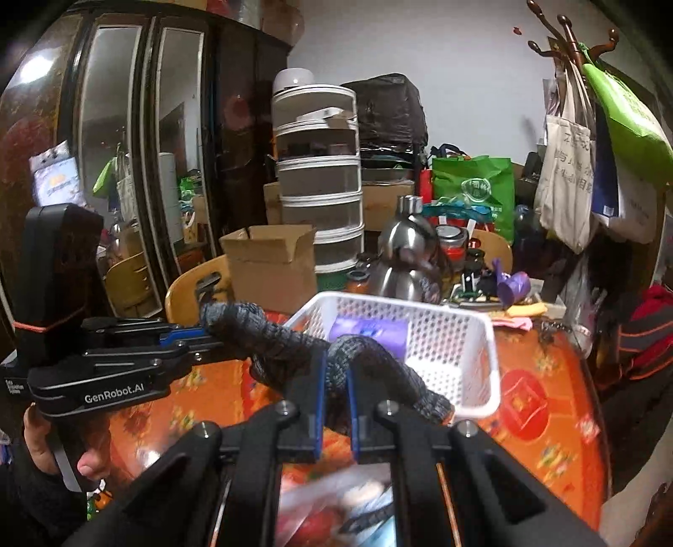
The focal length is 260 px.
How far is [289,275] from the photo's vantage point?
60.4 cm

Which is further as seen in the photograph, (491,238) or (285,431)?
(491,238)

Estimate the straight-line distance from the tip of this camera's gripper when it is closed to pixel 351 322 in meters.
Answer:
0.29

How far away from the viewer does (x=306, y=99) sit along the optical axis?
0.54m

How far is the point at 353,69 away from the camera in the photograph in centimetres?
115.3

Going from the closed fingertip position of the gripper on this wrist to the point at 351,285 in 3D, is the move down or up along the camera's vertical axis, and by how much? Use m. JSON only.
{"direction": "up", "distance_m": 0.047}

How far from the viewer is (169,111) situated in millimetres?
1904

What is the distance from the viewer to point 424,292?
50.3 centimetres

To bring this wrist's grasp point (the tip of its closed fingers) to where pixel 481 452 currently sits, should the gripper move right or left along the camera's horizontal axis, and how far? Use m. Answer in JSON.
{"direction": "right", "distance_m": 0.042}

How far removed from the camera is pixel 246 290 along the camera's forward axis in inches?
26.75

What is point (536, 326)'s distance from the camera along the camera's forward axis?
498 mm

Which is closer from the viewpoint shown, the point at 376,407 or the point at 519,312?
the point at 376,407

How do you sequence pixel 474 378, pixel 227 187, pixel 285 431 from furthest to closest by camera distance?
1. pixel 227 187
2. pixel 474 378
3. pixel 285 431

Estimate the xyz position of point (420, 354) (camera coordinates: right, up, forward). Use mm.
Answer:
(162, -121, 451)

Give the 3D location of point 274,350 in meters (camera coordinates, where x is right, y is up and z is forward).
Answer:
(-0.033, -0.034, 0.140)

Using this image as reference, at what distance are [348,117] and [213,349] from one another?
0.67 metres

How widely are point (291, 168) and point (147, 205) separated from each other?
22.95 inches

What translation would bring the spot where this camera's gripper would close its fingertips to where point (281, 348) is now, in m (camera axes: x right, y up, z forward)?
(-0.030, 0.003, 0.010)

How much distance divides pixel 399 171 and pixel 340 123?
446 millimetres

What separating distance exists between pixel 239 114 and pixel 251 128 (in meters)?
0.13

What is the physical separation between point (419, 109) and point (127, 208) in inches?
84.22

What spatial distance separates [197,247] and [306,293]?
108.5cm

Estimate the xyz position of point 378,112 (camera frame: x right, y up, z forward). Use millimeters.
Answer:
(194, 761, 910)

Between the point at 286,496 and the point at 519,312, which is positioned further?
the point at 519,312

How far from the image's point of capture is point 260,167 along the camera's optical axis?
1.24m

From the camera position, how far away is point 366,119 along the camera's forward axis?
0.94 m

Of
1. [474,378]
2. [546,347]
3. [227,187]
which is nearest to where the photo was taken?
[474,378]
